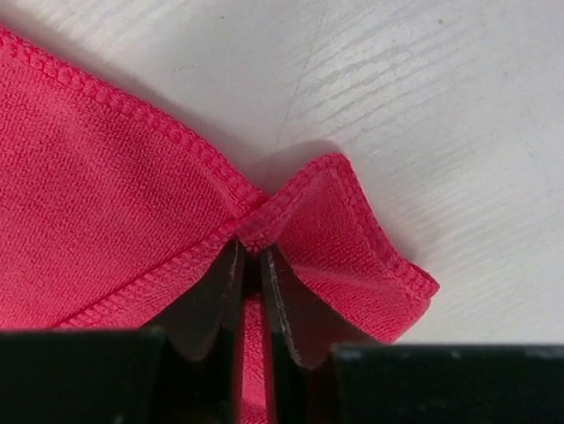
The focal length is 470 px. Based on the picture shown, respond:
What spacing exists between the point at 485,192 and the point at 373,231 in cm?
3.8

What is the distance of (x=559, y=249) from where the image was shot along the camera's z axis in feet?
0.546

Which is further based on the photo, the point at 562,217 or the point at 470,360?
the point at 562,217

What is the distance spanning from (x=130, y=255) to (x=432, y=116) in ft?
0.334

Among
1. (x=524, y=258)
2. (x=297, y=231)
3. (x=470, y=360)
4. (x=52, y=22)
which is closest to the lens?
(x=470, y=360)

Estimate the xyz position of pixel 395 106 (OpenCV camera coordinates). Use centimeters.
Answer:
(3.2, -3.0, 13.5)

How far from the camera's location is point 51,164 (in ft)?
0.441

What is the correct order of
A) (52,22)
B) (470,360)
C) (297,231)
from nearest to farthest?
1. (470,360)
2. (52,22)
3. (297,231)

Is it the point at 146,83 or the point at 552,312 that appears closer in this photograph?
the point at 146,83

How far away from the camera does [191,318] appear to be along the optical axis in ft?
0.279

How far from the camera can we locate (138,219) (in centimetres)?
14.4

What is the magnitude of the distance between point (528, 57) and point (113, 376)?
0.137 m

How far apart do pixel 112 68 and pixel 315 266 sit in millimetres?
84

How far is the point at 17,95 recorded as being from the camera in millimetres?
124

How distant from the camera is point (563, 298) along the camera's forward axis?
17.8cm

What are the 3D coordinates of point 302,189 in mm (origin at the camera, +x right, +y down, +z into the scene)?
(6, -7, 138)

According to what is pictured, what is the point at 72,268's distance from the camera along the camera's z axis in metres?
0.151

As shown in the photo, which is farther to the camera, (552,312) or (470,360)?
(552,312)

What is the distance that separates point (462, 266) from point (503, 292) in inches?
0.84

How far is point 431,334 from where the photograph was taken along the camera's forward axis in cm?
18.2

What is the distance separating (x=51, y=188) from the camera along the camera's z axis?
138 mm

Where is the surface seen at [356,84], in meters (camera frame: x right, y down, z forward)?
(0.021, -0.035, 0.131)

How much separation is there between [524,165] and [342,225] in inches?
2.34
